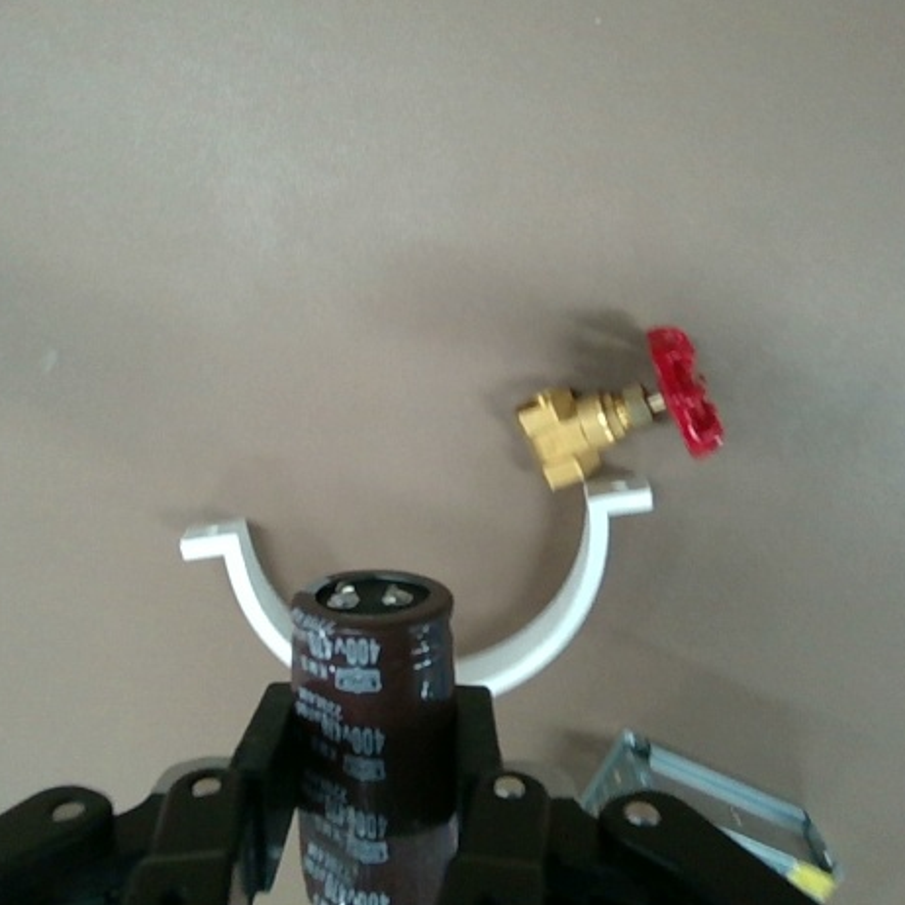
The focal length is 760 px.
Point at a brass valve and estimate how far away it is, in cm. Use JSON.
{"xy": [571, 428], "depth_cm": 29.5}
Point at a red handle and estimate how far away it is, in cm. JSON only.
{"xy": [672, 349], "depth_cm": 27.5}
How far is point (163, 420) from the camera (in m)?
0.33
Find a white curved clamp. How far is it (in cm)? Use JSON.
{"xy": [510, 663], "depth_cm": 33.2}
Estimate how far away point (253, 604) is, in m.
0.33
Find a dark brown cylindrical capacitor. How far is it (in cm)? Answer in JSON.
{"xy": [371, 643], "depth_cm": 13.0}
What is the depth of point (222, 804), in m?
0.11
